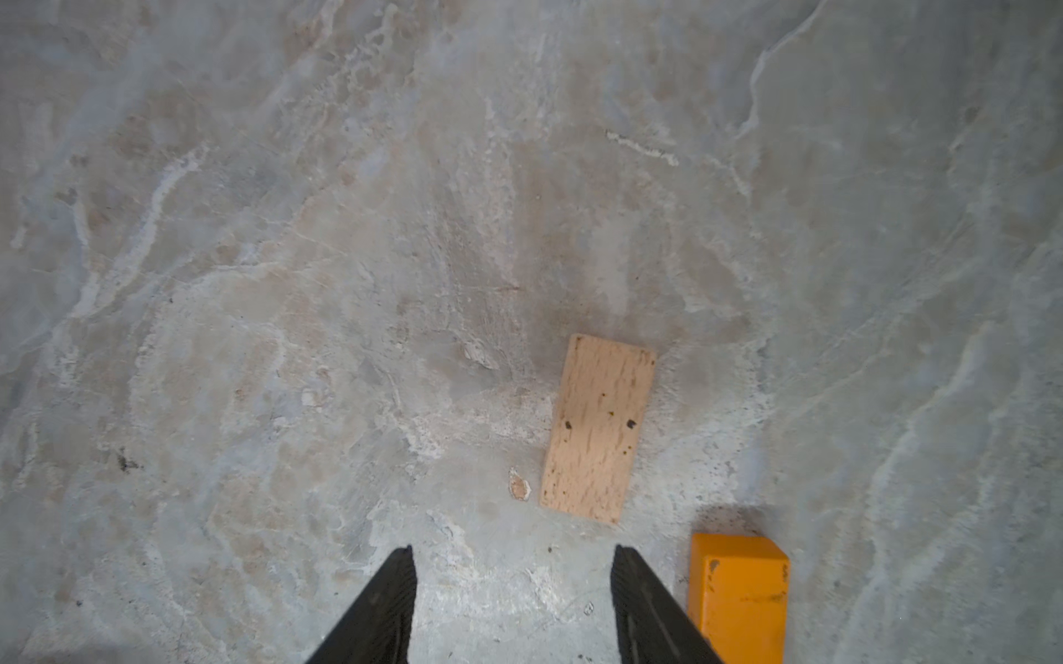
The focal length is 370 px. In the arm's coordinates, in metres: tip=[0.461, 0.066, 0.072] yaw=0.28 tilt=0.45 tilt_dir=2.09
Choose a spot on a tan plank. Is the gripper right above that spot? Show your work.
Tan plank: at (607, 377)
Where the gripper would land: (524, 487)
Offset right in the picture ≈ 0.030 m
Offset up in the picture ≈ 0.042 m
Picture right, in the arm's axes = (cos(yaw), sin(yaw)) = (cos(0.28), sin(0.28)) = (0.961, 0.276)
Picture up, in the arm's axes = (-sin(yaw), cos(yaw)) = (-0.276, 0.961)
Move = offset right × picture right + offset up × picture up = 0.030 × (0.961, 0.276) + 0.042 × (-0.276, 0.961) = (0.017, 0.049) m
Target = tip + move = (0.461, 0.066) + (0.017, 0.049) = (0.478, 0.115) m
Length of the move = √(0.017² + 0.049²) = 0.052 m
Lined up (within 0.02 m)? 0.052 ≥ 0.02, so no
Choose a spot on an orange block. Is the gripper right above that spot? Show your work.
Orange block: at (739, 568)
Where the gripper would land: (524, 487)
Offset right in the picture ≈ 0.076 m
Offset up in the picture ≈ -0.020 m
Picture right, in the arm's axes = (cos(yaw), sin(yaw)) = (cos(0.28), sin(0.28)) = (0.961, 0.276)
Picture up, in the arm's axes = (-sin(yaw), cos(yaw)) = (-0.276, 0.961)
Move = offset right × picture right + offset up × picture up = 0.076 × (0.961, 0.276) + (-0.020) × (-0.276, 0.961) = (0.079, 0.002) m
Target = tip + move = (0.461, 0.066) + (0.079, 0.002) = (0.540, 0.068) m
Length of the move = √(0.079² + 0.002²) = 0.079 m
Lined up (within 0.02 m)? 0.079 ≥ 0.02, so no
